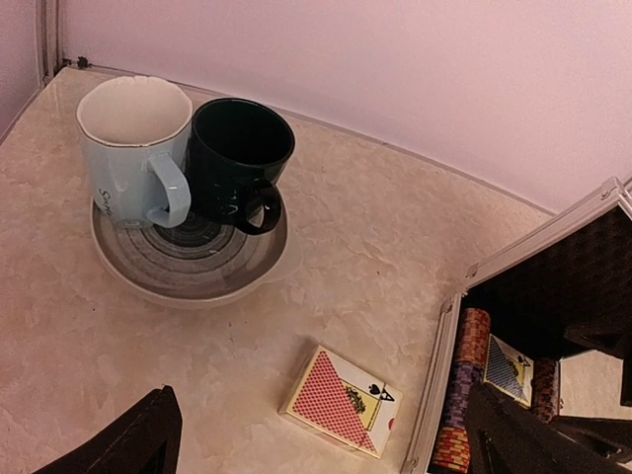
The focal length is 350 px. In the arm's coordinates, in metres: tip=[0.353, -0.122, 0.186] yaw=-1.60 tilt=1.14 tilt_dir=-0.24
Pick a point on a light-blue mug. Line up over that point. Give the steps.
Light-blue mug: pixel (132, 118)
Going straight down, the gripper lands at: (224, 438)
Error right in the picture: about -0.119 m
Error up in the picture: about 0.202 m
Picture right, in the arm's axes = (cos(yaw), sin(yaw)) = (cos(-1.60), sin(-1.60)) = (-0.029, -1.000)
Picture up, in the arm's axes = (-sin(yaw), cos(yaw)) = (1.000, -0.029)
Move = error right * picture right + error up * picture up = -0.119 * (-0.029, -1.000) + 0.202 * (1.000, -0.029) = (0.205, 0.113) m
Target = tip + move = (0.353, -0.122) + (0.205, 0.113) = (0.558, -0.009) m
Length of the move = sqrt(0.205^2 + 0.113^2) = 0.234 m
Lined up before the move (within 0.02 m)? 0.234 >= 0.02, so no
